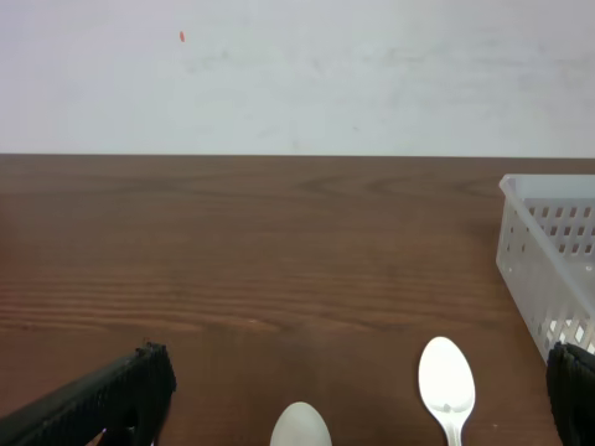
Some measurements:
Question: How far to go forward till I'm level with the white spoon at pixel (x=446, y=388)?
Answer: 4.8 in

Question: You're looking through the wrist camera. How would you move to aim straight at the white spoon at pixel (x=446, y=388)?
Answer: Right by 2.4 in and down by 5.7 in

